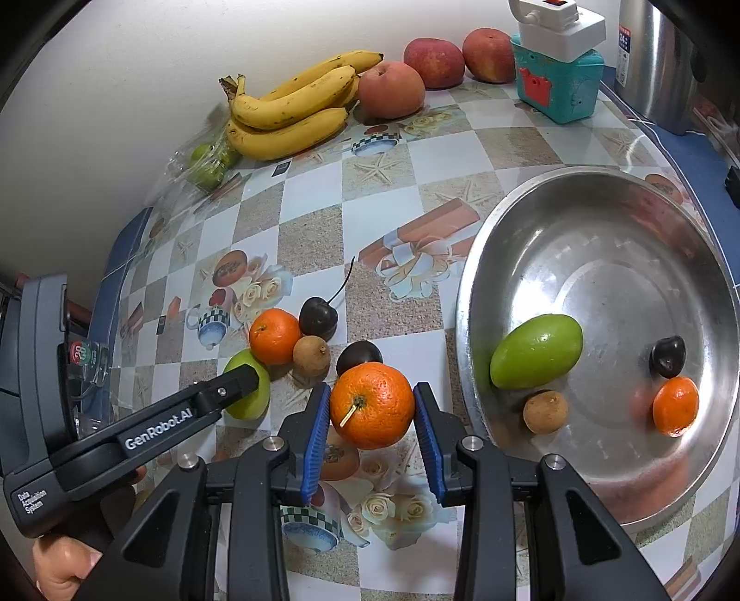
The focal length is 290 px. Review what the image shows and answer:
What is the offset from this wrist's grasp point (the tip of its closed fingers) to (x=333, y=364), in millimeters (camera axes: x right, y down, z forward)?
(-26, -4, 67)

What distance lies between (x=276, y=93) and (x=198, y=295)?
26.9 cm

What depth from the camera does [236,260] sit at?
0.267 meters

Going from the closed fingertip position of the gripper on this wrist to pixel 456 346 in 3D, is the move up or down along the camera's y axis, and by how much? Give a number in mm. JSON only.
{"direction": "up", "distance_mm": 22}

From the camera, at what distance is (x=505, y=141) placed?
7.87 inches

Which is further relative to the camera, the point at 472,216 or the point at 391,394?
the point at 472,216

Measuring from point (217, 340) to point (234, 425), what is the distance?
3.32 inches

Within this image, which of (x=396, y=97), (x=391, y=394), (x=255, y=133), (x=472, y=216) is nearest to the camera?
(x=391, y=394)

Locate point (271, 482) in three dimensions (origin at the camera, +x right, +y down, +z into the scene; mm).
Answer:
(-26, 44, 64)

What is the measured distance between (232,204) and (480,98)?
32.1cm

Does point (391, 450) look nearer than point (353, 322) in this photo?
Yes

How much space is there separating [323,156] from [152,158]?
0.423m

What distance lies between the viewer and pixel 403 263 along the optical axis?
0.198 m

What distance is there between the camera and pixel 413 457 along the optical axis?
158 mm

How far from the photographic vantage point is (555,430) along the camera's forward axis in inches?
4.71

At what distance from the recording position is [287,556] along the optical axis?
0.157m

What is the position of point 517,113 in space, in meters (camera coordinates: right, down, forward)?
(0.154, -0.212, 0.207)

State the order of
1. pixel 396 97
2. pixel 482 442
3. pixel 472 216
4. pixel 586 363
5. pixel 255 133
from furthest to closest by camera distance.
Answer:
pixel 255 133, pixel 396 97, pixel 472 216, pixel 586 363, pixel 482 442

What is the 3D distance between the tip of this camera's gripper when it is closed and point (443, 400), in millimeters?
57

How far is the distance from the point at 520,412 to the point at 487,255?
93mm

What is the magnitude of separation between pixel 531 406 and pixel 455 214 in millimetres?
143

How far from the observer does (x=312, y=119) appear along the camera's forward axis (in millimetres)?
257

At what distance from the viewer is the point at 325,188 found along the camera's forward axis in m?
0.248

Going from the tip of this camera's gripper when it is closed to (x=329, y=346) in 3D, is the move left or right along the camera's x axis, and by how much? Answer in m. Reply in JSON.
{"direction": "left", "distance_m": 0.029}

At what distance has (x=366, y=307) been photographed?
20.0 cm

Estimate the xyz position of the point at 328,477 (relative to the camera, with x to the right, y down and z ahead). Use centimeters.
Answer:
(-2.7, 10.9, 17.0)

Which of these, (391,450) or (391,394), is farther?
(391,450)
